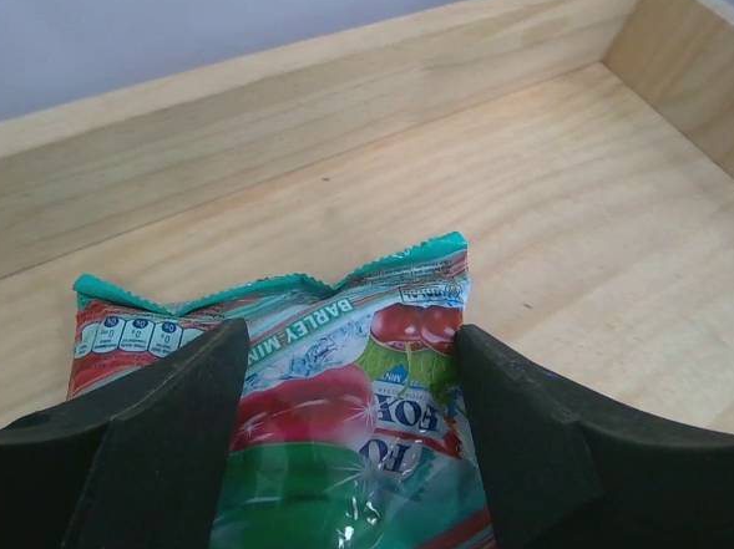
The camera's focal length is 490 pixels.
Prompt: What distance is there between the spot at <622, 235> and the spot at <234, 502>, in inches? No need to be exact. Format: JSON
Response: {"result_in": 7}

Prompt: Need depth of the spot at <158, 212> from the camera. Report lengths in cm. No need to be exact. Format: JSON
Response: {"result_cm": 18}

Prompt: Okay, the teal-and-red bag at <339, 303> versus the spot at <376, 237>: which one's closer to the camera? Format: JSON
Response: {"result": "teal-and-red bag at <339, 303>"}

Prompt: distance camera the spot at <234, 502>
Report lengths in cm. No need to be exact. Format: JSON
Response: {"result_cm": 12}

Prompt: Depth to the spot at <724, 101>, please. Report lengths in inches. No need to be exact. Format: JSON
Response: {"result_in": 9}

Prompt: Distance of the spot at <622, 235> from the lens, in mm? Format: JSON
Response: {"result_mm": 217}

